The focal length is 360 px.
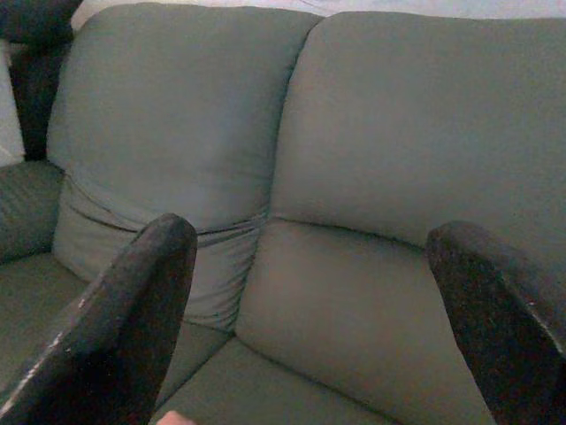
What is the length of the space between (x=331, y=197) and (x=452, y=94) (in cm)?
21.2

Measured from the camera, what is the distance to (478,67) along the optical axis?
17.90 inches

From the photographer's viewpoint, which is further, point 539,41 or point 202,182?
point 202,182

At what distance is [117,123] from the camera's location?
2.103ft

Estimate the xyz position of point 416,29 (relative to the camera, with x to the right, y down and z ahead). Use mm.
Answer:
(189, -255, 505)

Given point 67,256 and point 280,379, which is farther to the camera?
point 67,256

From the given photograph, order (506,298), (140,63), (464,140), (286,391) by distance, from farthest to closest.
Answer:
1. (140,63)
2. (286,391)
3. (464,140)
4. (506,298)

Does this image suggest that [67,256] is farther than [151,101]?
Yes

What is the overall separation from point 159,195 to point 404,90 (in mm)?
431

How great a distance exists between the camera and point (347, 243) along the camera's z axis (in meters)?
0.554

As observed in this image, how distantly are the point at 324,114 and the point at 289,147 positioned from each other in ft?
0.249

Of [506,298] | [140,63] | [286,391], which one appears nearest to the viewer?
[506,298]

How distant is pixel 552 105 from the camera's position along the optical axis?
41.8cm

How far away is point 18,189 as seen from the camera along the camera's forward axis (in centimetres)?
75.8

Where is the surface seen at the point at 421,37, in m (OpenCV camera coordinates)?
(0.193, -0.239, 0.496)

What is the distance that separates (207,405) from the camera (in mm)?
503

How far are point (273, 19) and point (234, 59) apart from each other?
3.82 inches

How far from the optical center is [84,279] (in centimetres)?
69.7

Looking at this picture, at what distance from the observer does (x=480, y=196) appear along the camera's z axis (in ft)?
1.451

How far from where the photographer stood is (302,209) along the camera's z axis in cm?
57.9

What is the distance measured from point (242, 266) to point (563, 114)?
501 millimetres

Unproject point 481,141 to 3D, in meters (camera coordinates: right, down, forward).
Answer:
(0.244, -0.084, 0.438)

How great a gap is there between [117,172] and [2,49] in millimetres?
431
